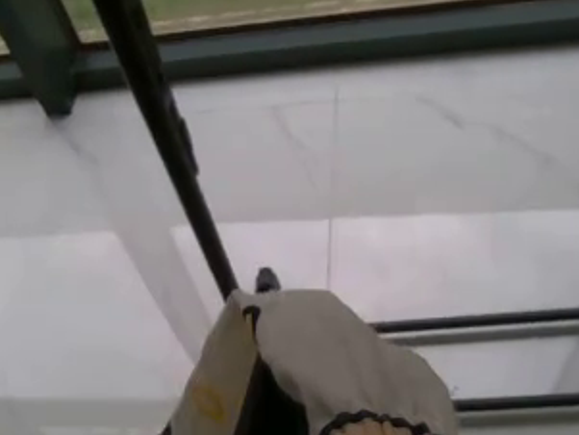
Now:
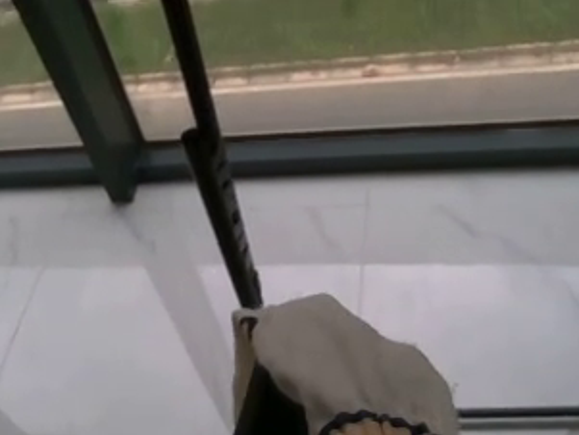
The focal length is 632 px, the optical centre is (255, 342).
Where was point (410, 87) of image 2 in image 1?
out of view
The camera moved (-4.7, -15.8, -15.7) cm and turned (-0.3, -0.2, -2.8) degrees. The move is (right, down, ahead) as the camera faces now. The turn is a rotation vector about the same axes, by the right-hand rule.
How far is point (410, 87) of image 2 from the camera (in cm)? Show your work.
Same point in image 1: out of view, so can't triangulate
Depth by eye ≈ 97.2 cm
